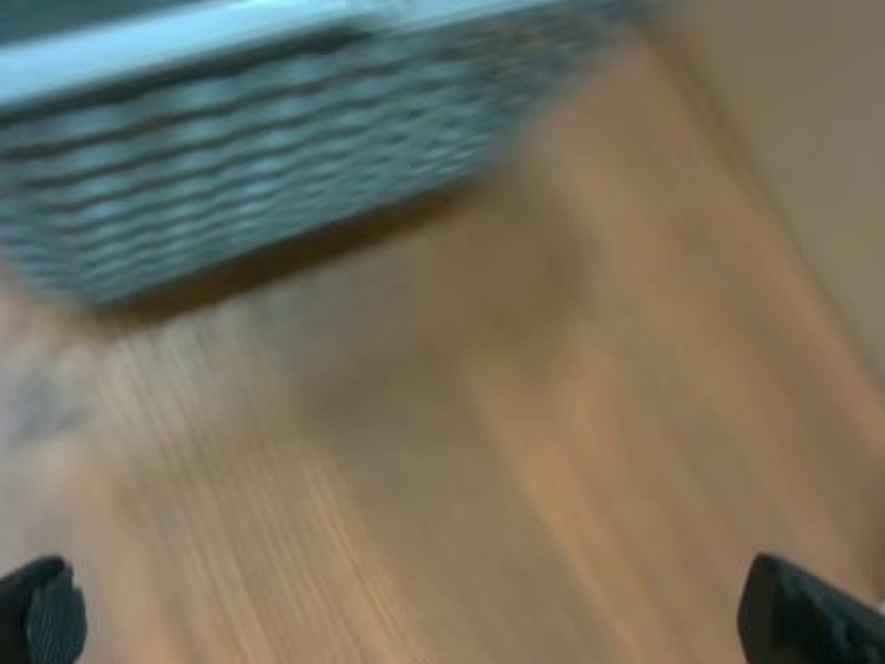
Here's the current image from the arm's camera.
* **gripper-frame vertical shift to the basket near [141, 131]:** up by 1.7 in
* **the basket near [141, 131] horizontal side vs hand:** left
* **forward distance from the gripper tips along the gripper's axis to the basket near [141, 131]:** 6.0 in
